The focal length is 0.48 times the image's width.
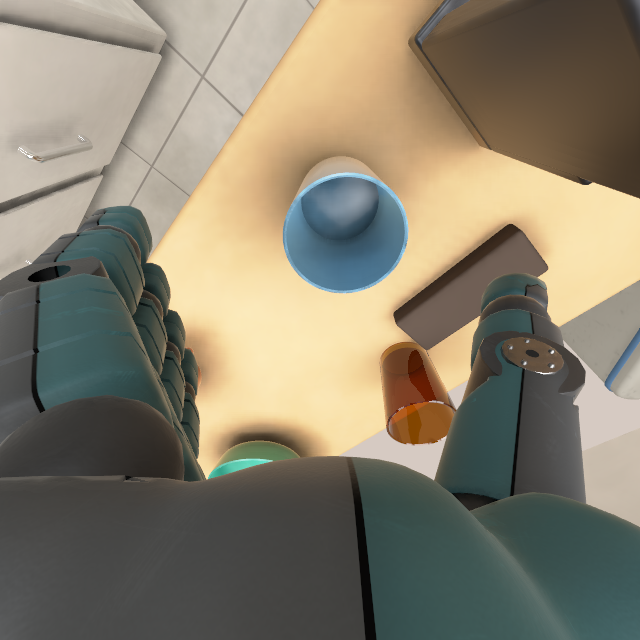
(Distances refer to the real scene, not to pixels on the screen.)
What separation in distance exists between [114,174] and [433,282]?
1.108 meters

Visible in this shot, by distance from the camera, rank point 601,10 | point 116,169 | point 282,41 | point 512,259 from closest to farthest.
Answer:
point 601,10, point 512,259, point 282,41, point 116,169

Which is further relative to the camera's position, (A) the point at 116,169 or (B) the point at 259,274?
(A) the point at 116,169

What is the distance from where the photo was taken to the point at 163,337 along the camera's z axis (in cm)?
13.7

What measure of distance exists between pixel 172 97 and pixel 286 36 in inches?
13.62

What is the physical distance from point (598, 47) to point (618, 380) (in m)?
0.688

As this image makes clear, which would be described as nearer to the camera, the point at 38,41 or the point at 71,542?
the point at 71,542

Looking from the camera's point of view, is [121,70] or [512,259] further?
[121,70]

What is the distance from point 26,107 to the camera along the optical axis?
516mm

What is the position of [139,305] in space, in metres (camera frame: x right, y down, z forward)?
(-0.071, -0.006, 0.128)

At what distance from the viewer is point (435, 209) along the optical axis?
0.885 feet

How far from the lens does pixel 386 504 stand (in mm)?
30

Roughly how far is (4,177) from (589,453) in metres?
2.629

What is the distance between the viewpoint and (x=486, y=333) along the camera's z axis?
0.131 metres

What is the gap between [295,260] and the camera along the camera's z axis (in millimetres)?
211

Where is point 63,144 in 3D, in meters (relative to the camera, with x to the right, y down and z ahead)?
(-0.532, -0.364, 0.671)

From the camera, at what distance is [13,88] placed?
470 mm

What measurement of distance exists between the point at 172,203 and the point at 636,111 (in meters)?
1.172

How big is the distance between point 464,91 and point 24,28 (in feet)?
1.938

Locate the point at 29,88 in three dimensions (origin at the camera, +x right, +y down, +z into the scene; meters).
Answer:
(-0.445, -0.355, 0.496)

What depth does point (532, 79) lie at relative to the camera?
4.64 inches

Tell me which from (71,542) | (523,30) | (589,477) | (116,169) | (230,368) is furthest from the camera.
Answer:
(589,477)

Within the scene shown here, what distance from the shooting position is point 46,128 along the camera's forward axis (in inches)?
23.28
